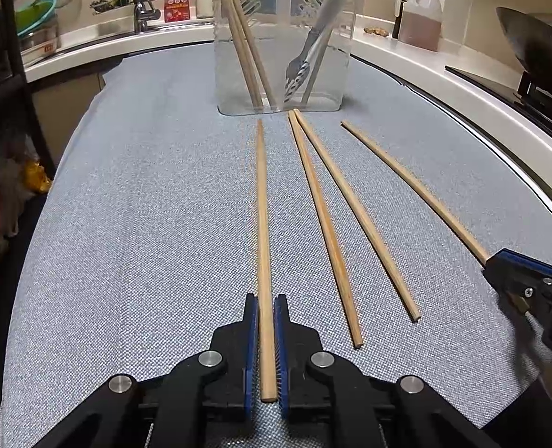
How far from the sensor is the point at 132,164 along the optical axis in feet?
0.690

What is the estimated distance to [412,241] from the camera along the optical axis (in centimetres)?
16.7

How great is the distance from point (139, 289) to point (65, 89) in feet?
2.497

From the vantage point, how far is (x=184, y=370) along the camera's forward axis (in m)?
0.070

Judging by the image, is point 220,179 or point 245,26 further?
point 245,26

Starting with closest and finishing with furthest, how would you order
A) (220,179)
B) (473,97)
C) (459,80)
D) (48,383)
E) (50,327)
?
(48,383), (50,327), (220,179), (473,97), (459,80)

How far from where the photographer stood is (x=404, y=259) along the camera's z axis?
0.512 ft

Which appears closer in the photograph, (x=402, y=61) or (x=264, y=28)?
(x=264, y=28)

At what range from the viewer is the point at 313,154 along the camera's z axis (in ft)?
0.766

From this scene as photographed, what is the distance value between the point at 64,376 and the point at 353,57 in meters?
0.678

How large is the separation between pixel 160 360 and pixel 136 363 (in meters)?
0.011

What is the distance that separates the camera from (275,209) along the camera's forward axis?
180mm

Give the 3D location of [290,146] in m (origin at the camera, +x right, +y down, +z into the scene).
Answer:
(0.013, -0.067, 0.241)

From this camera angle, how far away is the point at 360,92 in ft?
1.213

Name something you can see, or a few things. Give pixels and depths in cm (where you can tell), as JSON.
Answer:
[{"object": "fork", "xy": [297, 68], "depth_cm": 27.4}, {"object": "clear container", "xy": [286, 42]}]

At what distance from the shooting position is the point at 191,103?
30.9cm

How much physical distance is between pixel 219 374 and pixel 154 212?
0.411 ft

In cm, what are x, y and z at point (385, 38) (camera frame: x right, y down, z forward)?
(32.5, -54.4, 67.8)
